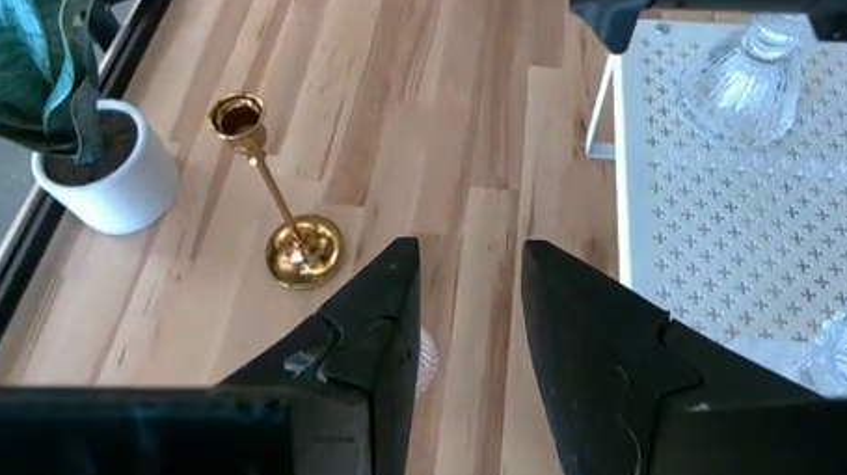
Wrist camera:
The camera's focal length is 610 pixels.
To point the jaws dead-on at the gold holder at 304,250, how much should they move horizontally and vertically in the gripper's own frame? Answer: left 105 mm and down 177 mm
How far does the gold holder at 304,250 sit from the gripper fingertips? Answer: about 408 mm
